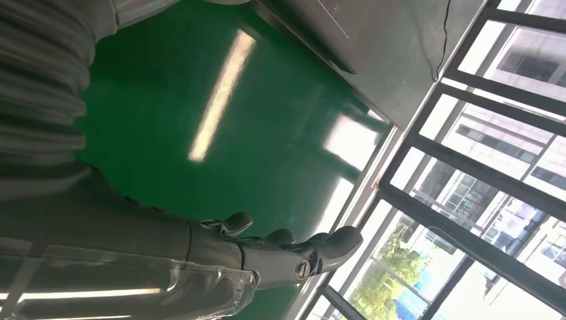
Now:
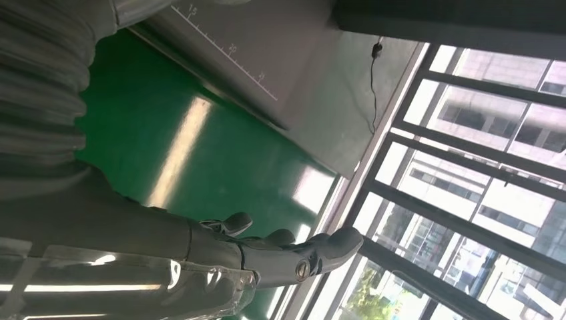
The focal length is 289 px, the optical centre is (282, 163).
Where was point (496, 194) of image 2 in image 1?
[556, 154]
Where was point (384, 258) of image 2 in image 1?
[420, 213]
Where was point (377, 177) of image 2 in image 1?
[421, 132]
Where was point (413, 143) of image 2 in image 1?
[465, 94]
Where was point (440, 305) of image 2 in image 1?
[476, 262]
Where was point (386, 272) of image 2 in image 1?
[420, 227]
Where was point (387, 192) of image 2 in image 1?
[430, 147]
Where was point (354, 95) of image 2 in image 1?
[422, 35]
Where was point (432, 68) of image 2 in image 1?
[500, 6]
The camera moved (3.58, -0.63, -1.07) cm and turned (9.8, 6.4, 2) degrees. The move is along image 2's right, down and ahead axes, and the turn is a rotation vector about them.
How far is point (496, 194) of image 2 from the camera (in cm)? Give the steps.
Match in image 1: (556, 154)
Lens distortion: small
Without the rotation = (556, 154) rotated by (-9.8, -6.4, -2) degrees = (502, 194)
Disparity in x = 502 - 496 = 6 px, too small to triangulate
Estimated depth ≈ 217.5 cm
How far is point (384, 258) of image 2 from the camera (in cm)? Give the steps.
Match in image 1: (420, 213)
Lens distortion: small
Without the rotation = (420, 213) rotated by (-9.8, -6.4, -2) degrees = (390, 258)
Disparity in x = 390 - 384 = 6 px, too small to triangulate
Estimated depth ≈ 237.6 cm
